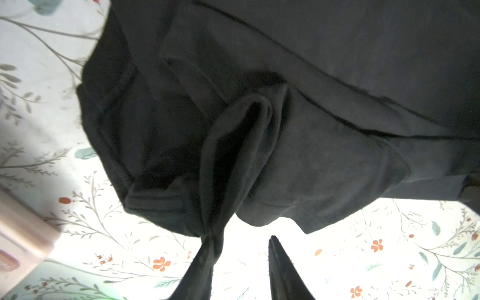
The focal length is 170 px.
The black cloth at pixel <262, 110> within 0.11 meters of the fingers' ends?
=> Yes
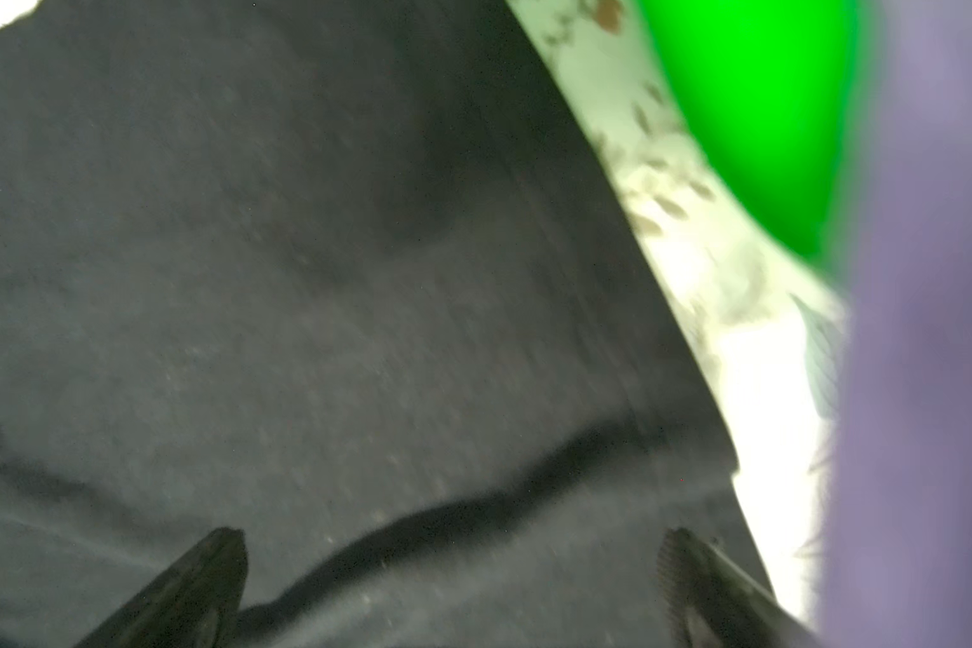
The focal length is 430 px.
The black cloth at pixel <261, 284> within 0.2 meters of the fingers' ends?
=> Yes
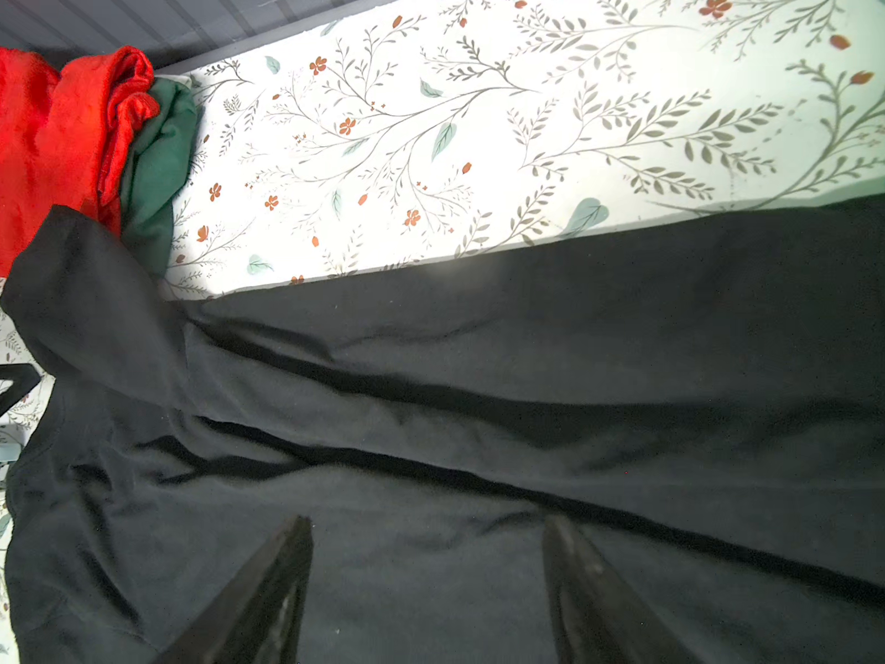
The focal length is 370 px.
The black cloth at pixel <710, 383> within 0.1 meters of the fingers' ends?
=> No
